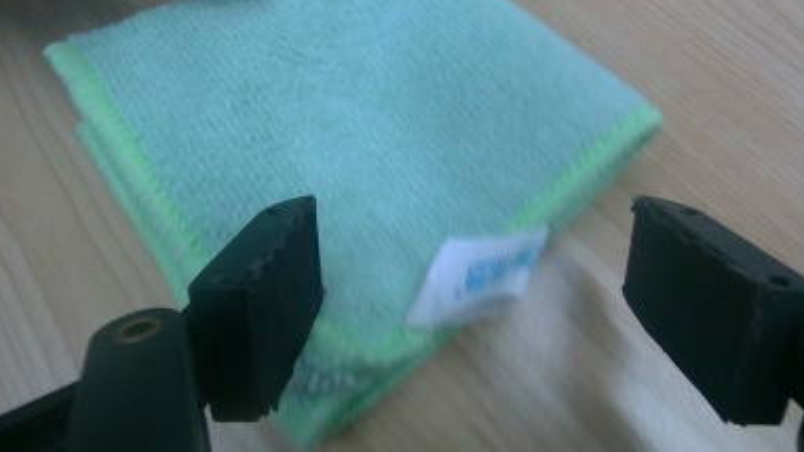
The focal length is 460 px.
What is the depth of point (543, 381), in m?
0.111
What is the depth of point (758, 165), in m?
0.133
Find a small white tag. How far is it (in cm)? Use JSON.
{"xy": [482, 267], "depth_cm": 10.6}
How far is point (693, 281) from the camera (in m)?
0.075
